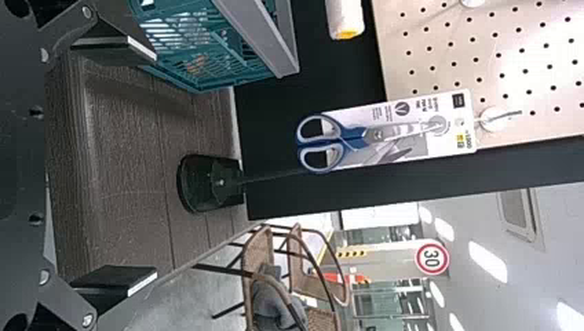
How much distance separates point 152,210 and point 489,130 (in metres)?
0.564

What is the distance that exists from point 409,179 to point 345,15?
349mm

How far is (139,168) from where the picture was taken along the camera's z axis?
0.379 m

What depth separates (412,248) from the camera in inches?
124.66

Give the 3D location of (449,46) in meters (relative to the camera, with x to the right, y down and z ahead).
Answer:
(0.285, -0.219, 0.553)

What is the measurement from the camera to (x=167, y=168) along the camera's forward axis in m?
0.432

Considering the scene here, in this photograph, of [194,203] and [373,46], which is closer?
[194,203]

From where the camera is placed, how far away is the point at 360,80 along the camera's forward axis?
0.644 m

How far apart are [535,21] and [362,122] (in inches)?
14.44

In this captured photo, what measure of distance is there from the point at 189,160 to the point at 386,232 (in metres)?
3.091

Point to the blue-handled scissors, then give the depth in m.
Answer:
[331,141], 0.485 m

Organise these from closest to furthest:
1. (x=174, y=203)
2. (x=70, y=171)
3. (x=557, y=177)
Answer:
(x=70, y=171), (x=174, y=203), (x=557, y=177)

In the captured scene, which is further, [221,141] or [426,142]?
[221,141]

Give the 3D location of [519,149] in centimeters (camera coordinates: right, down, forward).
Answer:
(43.1, -2.8, 57.3)

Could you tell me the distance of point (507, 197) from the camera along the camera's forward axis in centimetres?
271.7

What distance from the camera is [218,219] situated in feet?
1.831

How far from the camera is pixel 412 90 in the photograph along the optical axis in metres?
0.566

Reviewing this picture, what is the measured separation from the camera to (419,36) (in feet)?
1.845
